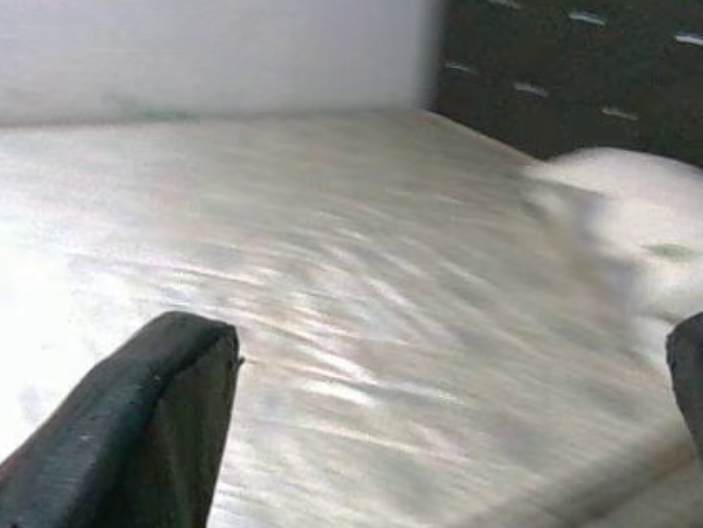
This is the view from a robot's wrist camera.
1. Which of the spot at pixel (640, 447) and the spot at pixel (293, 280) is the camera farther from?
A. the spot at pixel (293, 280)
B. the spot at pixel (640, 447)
A.
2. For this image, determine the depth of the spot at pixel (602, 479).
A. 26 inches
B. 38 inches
A.
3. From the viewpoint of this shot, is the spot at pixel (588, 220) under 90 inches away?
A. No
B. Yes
B.
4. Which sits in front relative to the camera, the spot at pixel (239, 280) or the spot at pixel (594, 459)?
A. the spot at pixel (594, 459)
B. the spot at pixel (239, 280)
A.
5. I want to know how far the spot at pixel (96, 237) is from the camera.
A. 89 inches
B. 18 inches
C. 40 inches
C.
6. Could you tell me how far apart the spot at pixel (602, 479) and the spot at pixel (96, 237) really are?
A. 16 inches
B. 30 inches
B.
